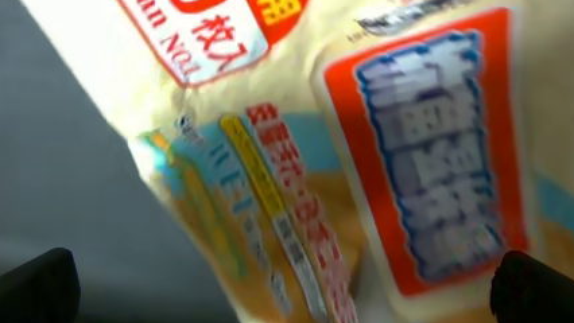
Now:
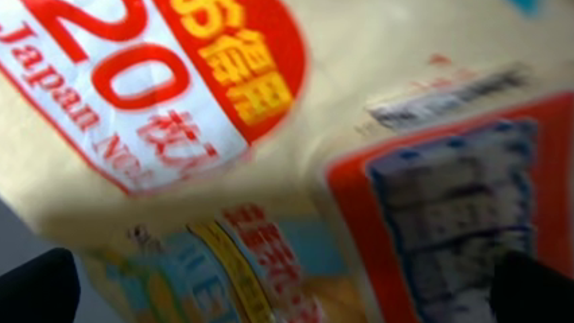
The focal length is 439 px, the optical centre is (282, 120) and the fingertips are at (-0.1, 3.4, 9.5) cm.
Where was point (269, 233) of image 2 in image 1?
[280, 132]
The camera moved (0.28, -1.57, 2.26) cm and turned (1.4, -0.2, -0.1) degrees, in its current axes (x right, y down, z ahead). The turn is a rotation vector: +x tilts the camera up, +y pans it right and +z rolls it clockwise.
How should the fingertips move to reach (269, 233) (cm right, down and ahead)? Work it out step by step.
Same point in image 1: (280, 132)
Lens distortion: small
Without the rotation = (280, 132) rotated by (-1.4, 0.2, 0.1) degrees = (282, 143)
Shift in y = 143 − 233 = -90 px
Pixels from centre = 143 − 120 = 23 px
Depth = (focal length × move down − pixels from centre × move ahead) ÷ shift = (439 × (-1.57) − 23 × 2.26) ÷ (-90) = (-689.23 − 51.98) ÷ (-90) = -741.21 ÷ (-90) = 8.2 cm
Right of the camera = (x − centre x) × depth ÷ focal length = (269 − 282) × 8.2 ÷ 439 = -0.2 cm
Down from the camera = (y − centre y) × depth ÷ focal length = (233 − 120) × 8.2 ÷ 439 = 2.1 cm
Offset = (right, down, depth) − fingertips = (-0.2, 2.1, 8.2) − (-0.1, 3.4, 9.5) = (-0.1, -1.3, -1.3) cm
If I closed now, would that point be between the fingertips? maybe
